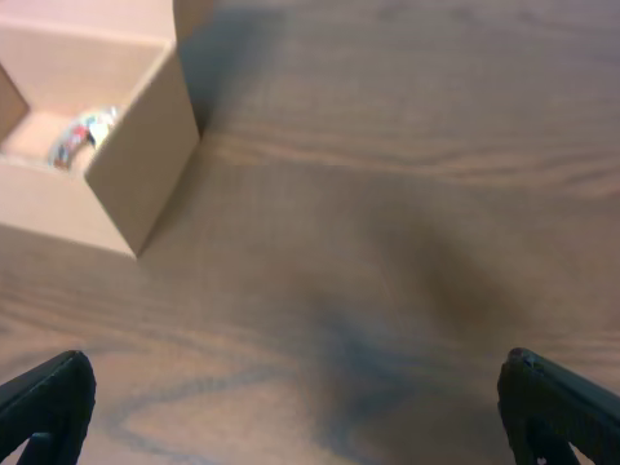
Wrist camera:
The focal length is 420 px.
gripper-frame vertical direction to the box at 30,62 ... up
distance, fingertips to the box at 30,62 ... 40 cm
